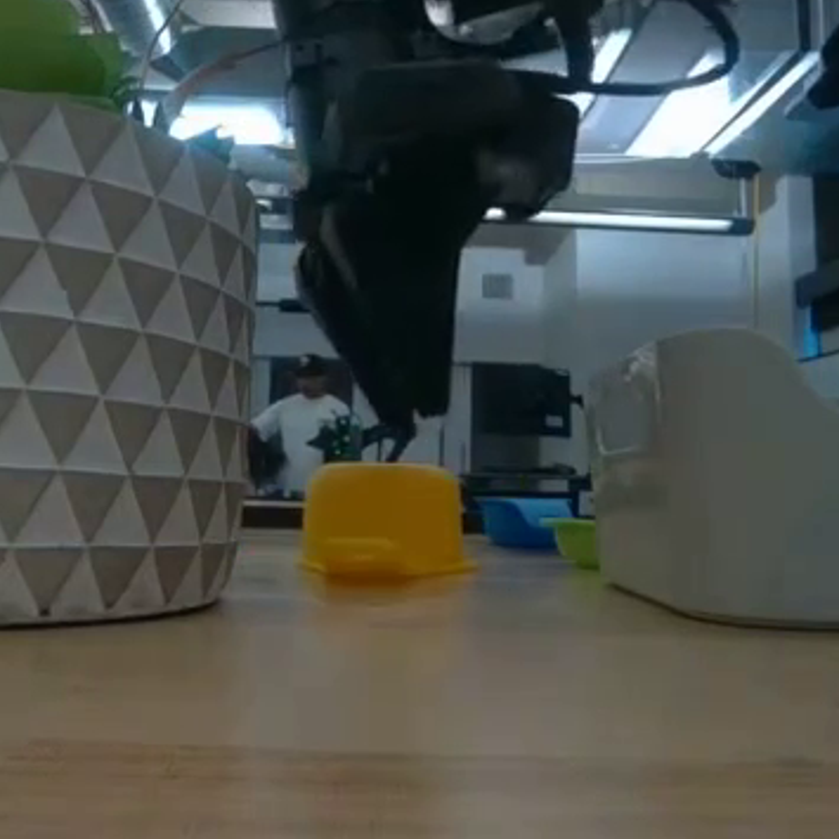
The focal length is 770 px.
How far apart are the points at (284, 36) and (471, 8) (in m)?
0.075
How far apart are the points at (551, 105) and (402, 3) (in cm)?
6.9
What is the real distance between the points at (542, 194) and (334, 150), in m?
0.142
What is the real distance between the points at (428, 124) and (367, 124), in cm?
1.7
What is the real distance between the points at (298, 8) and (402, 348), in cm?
14.0
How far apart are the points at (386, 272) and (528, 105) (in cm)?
6.9
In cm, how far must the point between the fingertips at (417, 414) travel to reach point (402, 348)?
4.3
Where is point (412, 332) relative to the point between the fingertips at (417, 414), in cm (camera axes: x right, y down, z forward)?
-0.4, -2.8, -3.6
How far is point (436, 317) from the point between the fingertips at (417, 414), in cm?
4.9
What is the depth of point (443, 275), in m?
0.264
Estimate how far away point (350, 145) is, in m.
0.218
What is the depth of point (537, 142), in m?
0.295
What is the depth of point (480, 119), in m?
0.217
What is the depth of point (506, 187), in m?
0.328
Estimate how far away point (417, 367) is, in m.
0.267
